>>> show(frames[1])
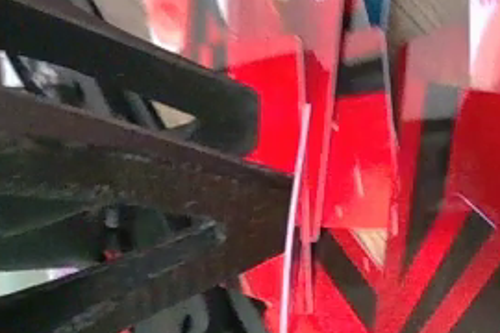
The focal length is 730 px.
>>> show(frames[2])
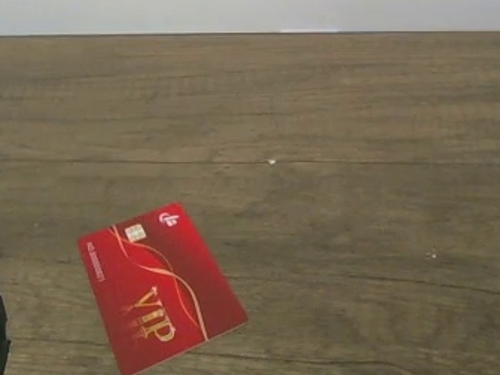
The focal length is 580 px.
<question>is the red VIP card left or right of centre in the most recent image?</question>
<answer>left</answer>
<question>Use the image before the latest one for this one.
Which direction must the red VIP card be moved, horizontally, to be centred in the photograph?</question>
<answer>left</answer>
